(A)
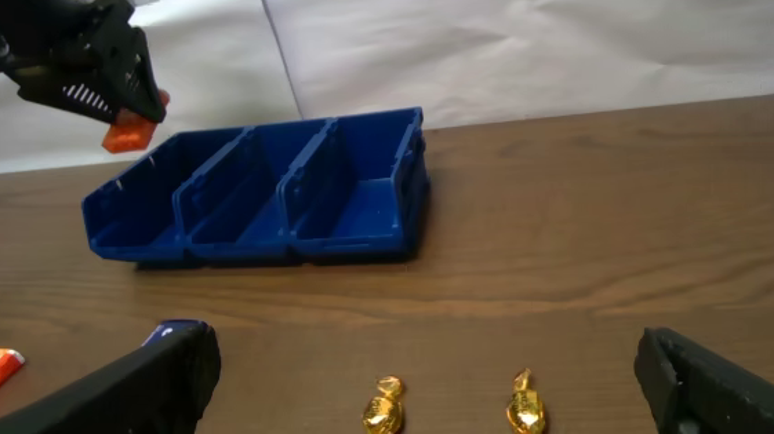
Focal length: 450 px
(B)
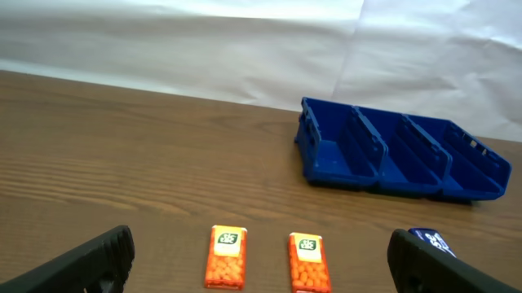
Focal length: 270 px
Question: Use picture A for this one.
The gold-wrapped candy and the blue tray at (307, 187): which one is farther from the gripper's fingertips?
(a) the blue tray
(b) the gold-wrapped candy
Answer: a

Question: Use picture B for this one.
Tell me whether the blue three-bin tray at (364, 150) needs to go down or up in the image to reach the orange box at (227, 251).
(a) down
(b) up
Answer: a

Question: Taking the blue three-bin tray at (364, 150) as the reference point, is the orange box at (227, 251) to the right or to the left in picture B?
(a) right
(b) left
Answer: b

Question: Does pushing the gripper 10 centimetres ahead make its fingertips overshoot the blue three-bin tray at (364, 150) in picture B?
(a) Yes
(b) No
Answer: b

